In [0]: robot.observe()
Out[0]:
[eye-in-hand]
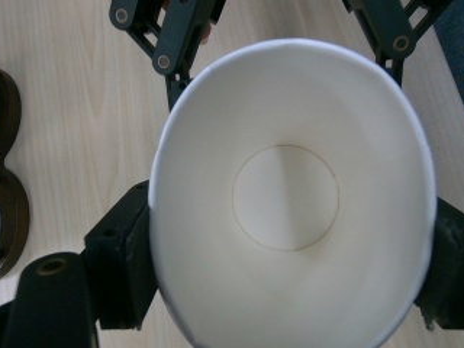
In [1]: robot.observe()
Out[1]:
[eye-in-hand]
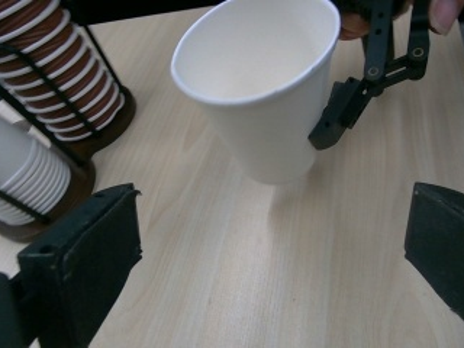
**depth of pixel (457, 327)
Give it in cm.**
16.9 cm.

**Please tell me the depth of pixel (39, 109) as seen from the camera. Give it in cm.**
31.0 cm.

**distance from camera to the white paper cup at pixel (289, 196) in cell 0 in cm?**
14.6 cm.

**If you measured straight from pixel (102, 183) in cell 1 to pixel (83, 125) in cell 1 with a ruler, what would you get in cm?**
6.5 cm.

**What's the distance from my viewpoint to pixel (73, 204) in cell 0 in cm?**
26.5 cm.

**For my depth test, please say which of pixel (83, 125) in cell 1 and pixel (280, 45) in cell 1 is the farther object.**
Pixel (83, 125) in cell 1.

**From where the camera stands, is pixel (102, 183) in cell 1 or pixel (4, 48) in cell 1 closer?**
Pixel (4, 48) in cell 1.

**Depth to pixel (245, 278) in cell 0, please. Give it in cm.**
11.0 cm.

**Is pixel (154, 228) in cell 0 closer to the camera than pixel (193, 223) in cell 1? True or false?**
True.

